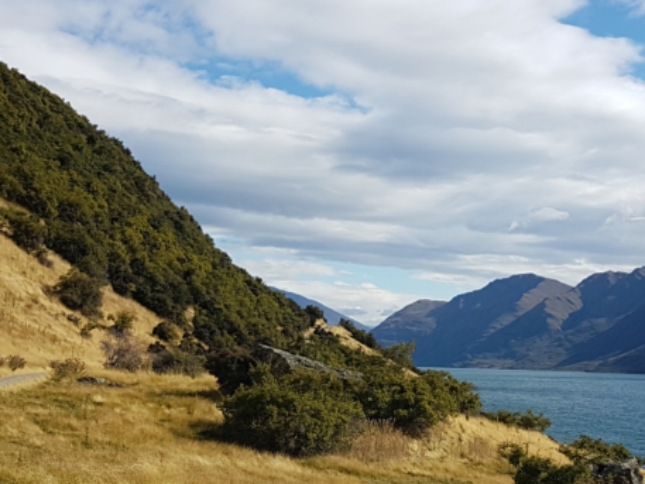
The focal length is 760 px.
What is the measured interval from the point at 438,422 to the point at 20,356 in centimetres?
2318

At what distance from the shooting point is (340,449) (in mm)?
27387

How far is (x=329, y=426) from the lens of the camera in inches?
1036

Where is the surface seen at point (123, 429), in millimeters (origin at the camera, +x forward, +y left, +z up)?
(24341, 6359, -6086)

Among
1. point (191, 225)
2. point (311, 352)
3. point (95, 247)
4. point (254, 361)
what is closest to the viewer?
point (254, 361)

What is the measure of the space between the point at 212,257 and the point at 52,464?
5470 cm

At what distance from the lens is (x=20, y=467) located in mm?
16694

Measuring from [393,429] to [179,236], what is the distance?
45342mm

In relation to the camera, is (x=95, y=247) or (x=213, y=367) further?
(x=95, y=247)

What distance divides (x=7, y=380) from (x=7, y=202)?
26522 mm

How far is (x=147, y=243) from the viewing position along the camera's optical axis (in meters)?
63.7

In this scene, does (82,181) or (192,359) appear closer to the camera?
(192,359)

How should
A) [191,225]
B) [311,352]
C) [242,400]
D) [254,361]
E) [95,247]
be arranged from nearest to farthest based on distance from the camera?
[242,400] → [254,361] → [311,352] → [95,247] → [191,225]

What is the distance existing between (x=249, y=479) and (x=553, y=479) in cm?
968

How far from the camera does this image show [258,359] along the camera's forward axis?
3264cm

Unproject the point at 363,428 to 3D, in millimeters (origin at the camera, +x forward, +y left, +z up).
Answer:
(29050, -1616, -7285)

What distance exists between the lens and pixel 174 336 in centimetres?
5457

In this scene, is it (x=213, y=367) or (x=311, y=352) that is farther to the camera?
(x=311, y=352)

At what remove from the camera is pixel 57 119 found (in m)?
75.7

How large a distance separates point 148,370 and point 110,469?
28.6m

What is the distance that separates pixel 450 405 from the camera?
32.9 meters

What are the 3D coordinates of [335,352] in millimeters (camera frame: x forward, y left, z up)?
(47334, -849, -6997)

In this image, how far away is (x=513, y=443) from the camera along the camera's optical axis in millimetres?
32785
